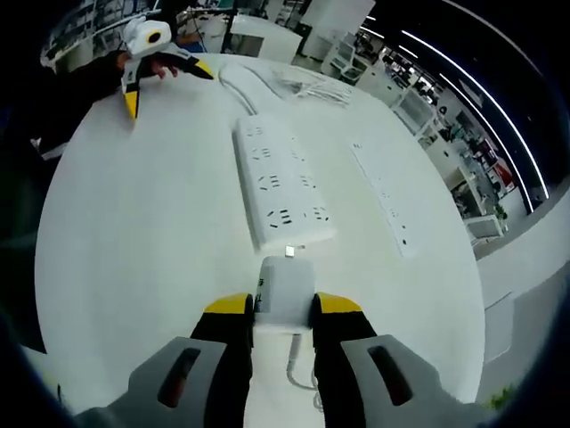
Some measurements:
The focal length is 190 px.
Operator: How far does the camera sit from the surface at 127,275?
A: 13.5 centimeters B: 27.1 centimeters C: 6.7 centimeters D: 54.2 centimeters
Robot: A: 13.5 centimeters
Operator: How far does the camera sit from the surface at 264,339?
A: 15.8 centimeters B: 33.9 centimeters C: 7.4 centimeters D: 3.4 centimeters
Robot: A: 15.8 centimeters
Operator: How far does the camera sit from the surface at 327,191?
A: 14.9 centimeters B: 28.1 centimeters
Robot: B: 28.1 centimeters
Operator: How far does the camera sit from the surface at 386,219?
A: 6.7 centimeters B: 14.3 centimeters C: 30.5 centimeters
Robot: C: 30.5 centimeters
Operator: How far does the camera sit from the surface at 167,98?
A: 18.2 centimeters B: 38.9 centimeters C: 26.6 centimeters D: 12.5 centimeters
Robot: C: 26.6 centimeters
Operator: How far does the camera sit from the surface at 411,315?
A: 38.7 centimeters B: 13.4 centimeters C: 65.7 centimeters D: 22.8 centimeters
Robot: D: 22.8 centimeters
